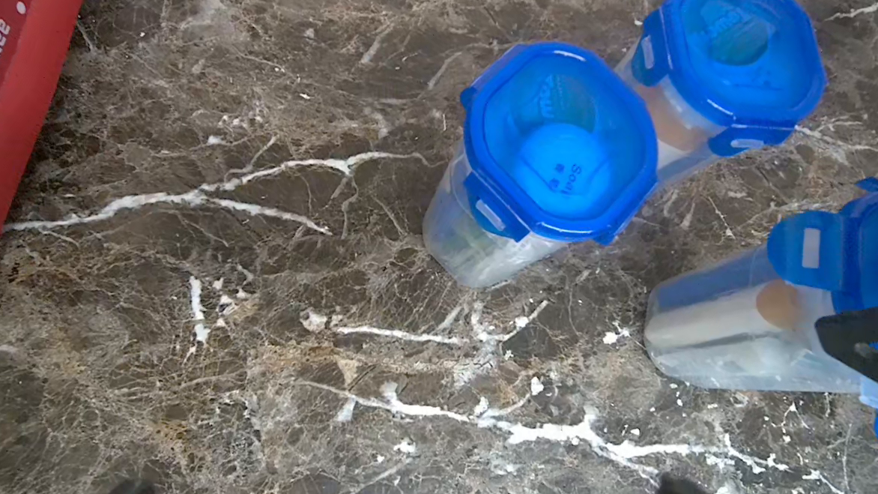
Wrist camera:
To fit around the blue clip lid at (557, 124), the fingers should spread 8.5 centimetres.
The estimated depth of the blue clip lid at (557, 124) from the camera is 21.4 centimetres.
